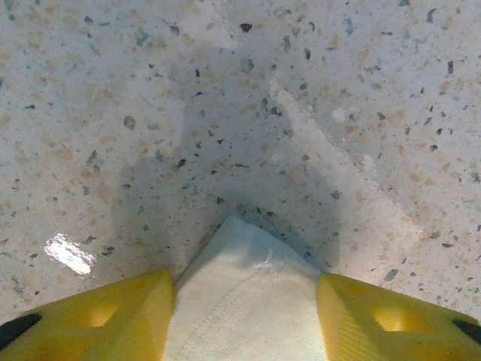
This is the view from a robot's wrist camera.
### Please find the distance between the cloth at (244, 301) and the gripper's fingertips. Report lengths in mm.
4

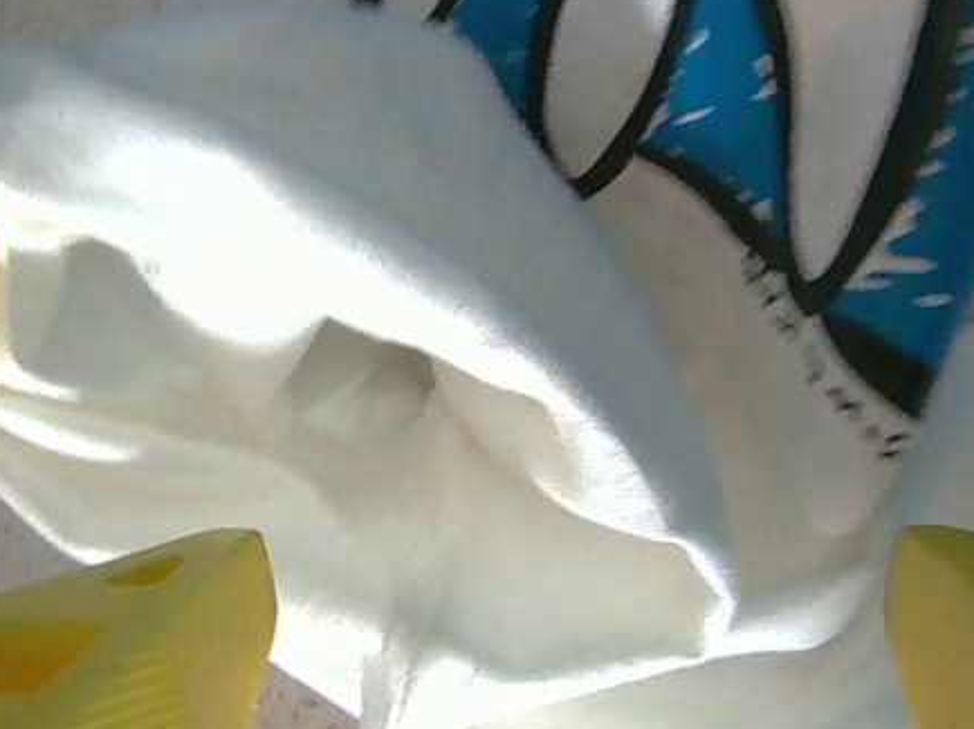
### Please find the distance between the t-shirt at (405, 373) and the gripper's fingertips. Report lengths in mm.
95

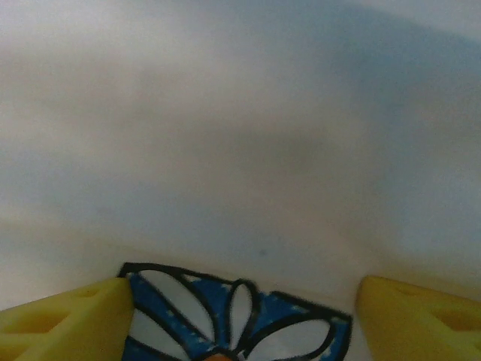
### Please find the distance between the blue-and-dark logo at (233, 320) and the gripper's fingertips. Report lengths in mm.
12

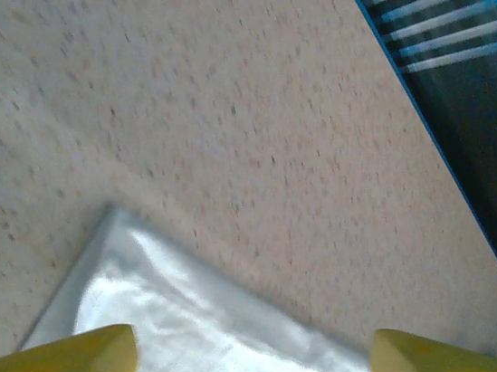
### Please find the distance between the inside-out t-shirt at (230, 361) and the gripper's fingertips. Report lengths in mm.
163

